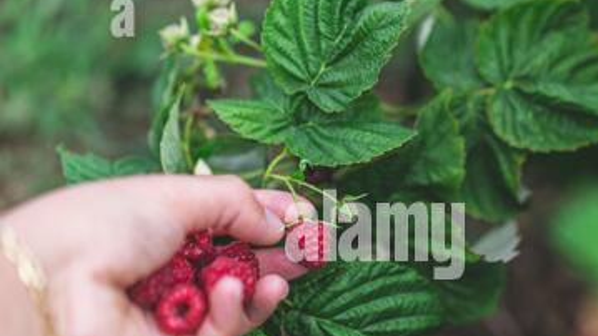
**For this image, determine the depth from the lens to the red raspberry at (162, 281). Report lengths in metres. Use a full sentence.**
Looking through the camera, the red raspberry at (162, 281) is about 0.416 m away.

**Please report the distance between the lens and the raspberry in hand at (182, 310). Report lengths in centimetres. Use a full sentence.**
In this image, the depth of the raspberry in hand at (182, 310) is roughly 41.3 cm.

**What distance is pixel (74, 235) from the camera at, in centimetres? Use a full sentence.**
Pixel (74, 235) lies at roughly 39.7 cm from the camera.

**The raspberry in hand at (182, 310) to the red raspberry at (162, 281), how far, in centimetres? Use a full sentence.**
distance from the raspberry in hand at (182, 310) to the red raspberry at (162, 281) is roughly 1.1 cm

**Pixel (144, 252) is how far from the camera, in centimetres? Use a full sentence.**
Pixel (144, 252) has a depth from the camera of 40.7 cm.

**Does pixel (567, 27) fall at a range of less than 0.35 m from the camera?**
No.

